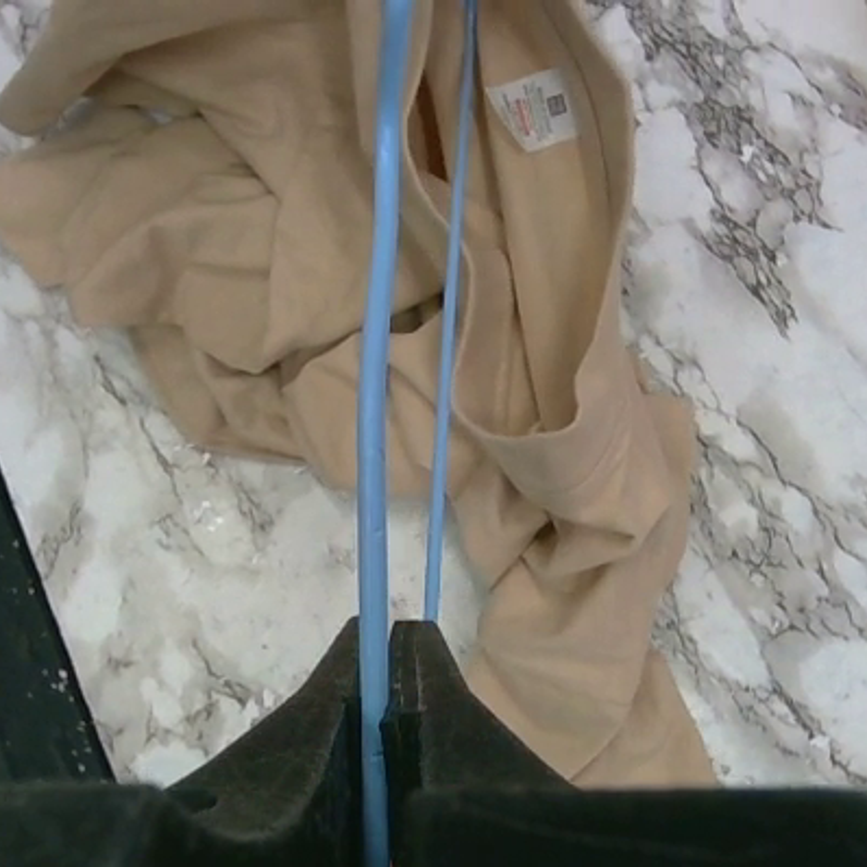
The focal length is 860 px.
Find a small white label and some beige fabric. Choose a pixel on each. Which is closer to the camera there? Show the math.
Small white label: at (534, 103), depth ≈ 31.2 cm
Beige fabric: at (194, 208), depth ≈ 38.3 cm
Comparison: 31.2 < 38.3
Closer to the camera: small white label
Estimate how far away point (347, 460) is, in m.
0.380
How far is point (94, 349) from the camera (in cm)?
42.9
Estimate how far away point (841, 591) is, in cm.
39.1
